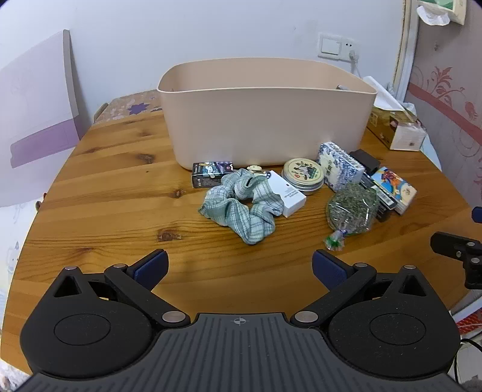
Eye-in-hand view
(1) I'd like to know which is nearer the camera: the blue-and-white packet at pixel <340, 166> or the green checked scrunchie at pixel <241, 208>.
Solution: The green checked scrunchie
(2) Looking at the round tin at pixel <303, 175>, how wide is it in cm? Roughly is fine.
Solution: About 5 centimeters
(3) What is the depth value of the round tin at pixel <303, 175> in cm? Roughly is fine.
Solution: About 27 centimeters
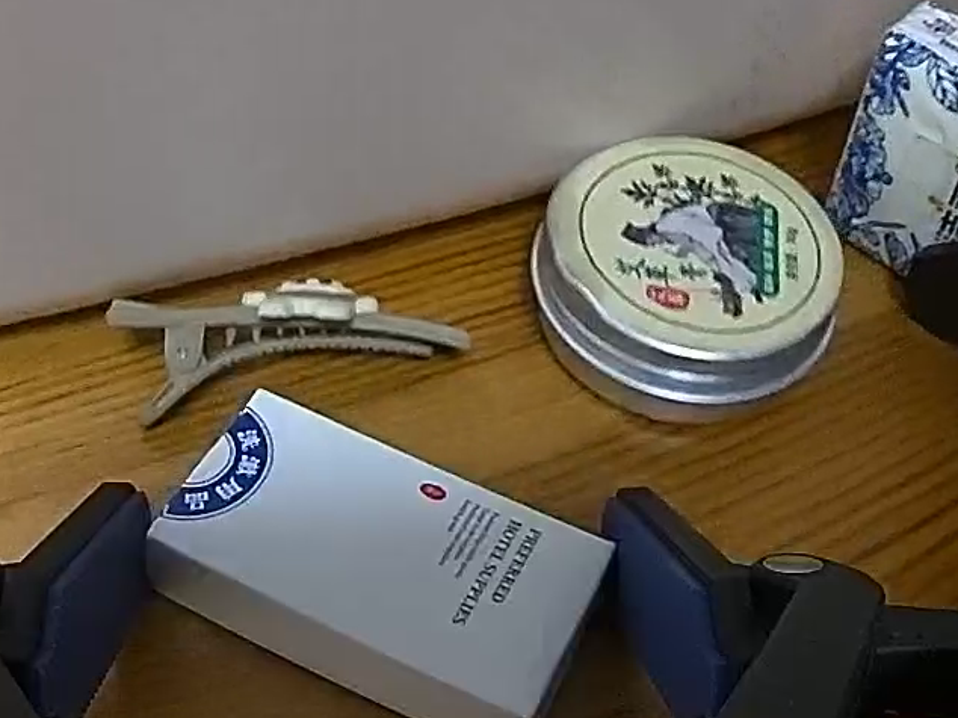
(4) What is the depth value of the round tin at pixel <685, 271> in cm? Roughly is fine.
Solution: About 18 centimeters
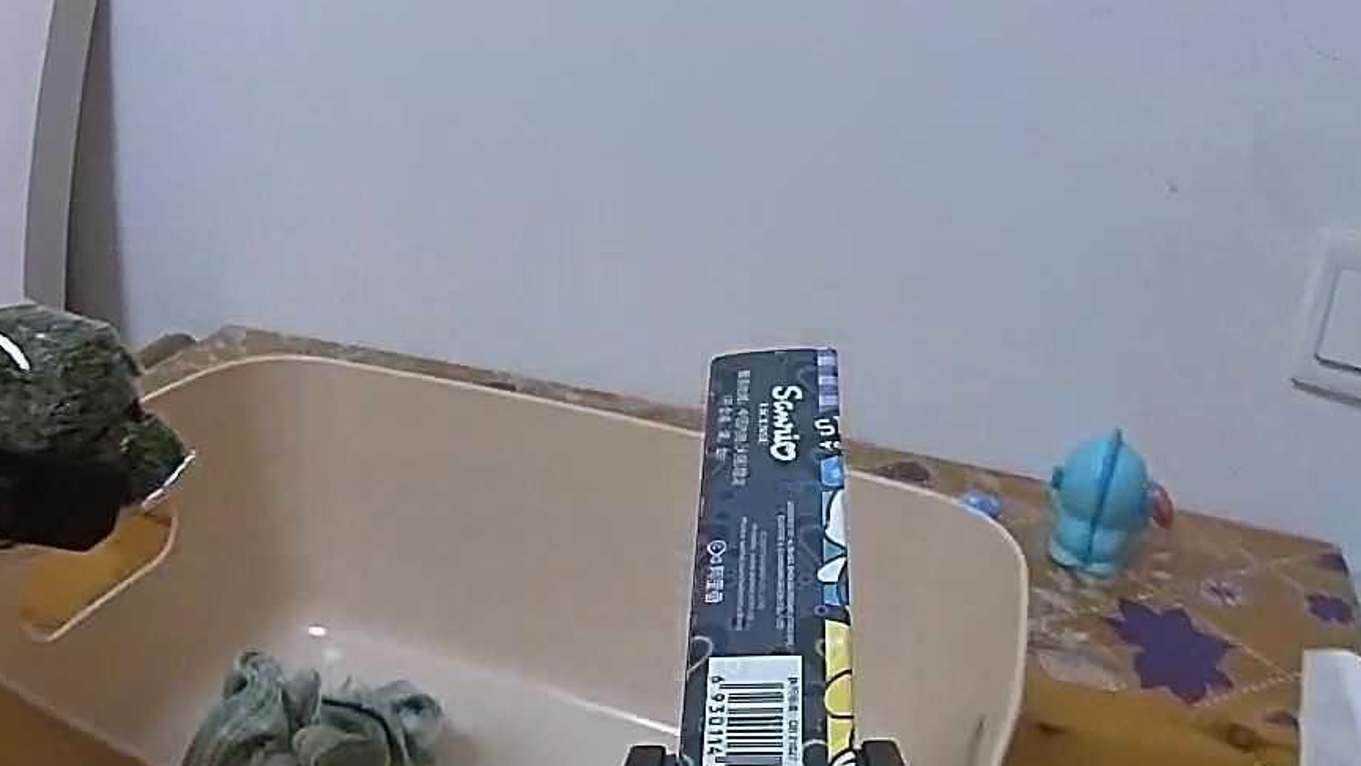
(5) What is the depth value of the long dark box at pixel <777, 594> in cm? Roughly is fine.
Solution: About 14 centimeters
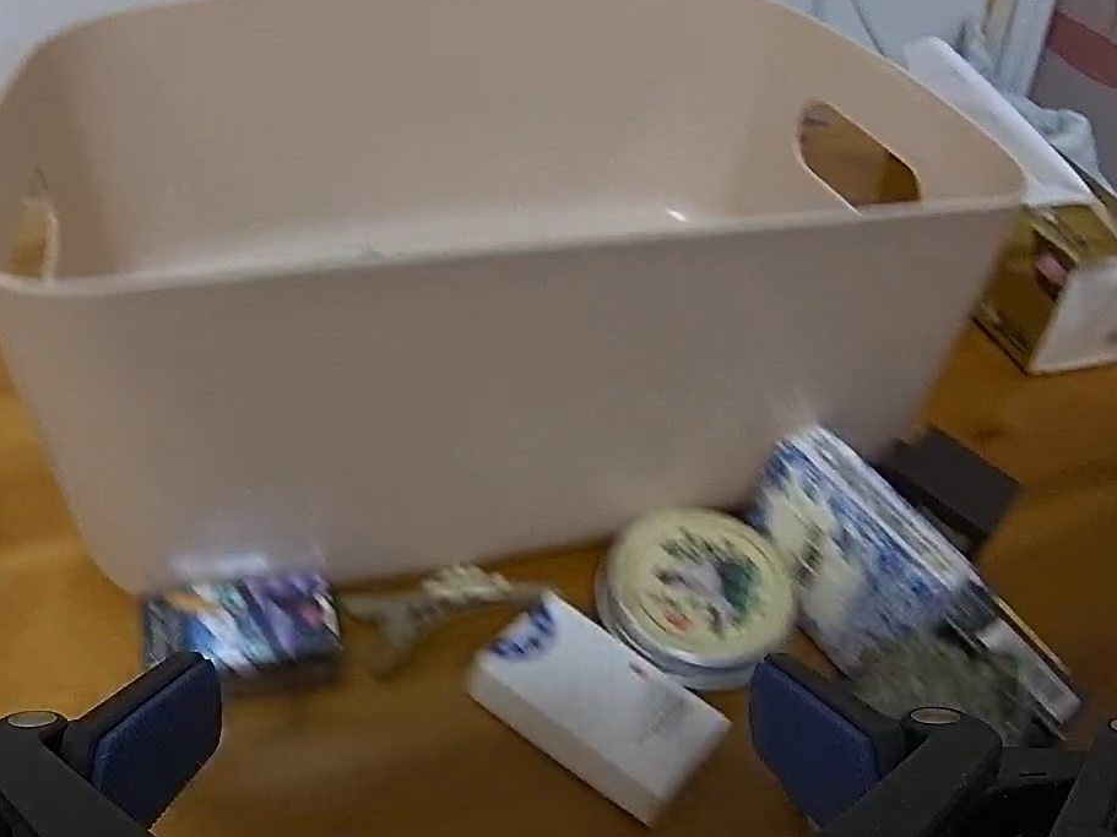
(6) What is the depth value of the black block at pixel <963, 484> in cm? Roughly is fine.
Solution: About 26 centimeters
